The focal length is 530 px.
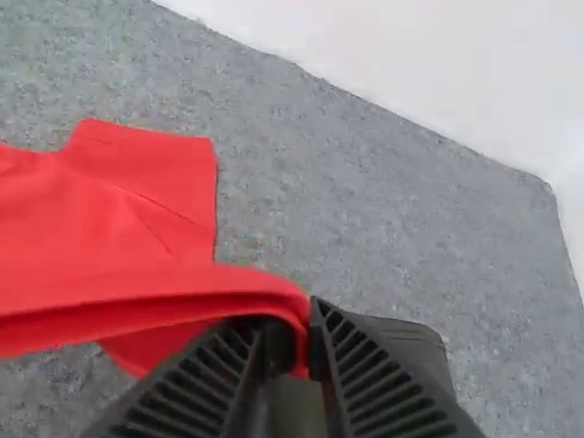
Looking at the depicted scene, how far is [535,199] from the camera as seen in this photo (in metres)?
0.644

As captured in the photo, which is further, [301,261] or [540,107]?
[540,107]

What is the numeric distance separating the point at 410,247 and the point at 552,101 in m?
0.284

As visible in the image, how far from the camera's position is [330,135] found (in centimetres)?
54.1

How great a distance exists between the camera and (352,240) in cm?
47.6

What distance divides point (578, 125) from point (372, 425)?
0.672 m

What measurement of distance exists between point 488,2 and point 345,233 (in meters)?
0.279

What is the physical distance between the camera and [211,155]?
0.454m

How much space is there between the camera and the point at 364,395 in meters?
0.093

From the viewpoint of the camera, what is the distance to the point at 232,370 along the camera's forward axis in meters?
0.103

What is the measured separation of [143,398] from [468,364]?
420 mm

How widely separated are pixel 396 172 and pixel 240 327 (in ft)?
1.499

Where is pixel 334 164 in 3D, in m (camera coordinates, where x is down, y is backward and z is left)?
(-0.054, -0.520, -0.042)

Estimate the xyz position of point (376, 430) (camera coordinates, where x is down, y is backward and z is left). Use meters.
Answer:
(0.034, -0.086, -0.014)

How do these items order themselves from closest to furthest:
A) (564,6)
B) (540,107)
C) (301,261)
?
(301,261)
(564,6)
(540,107)

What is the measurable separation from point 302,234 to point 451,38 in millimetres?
282

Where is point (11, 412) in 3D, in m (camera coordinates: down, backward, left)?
(0.107, -0.305, 0.154)

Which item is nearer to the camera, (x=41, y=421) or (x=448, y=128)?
(x=41, y=421)

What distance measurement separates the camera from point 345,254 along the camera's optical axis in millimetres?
464

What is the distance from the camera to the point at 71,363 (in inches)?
13.03

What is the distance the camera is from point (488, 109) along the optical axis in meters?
0.630

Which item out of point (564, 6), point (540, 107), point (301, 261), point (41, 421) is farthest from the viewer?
point (540, 107)

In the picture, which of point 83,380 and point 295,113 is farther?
point 295,113
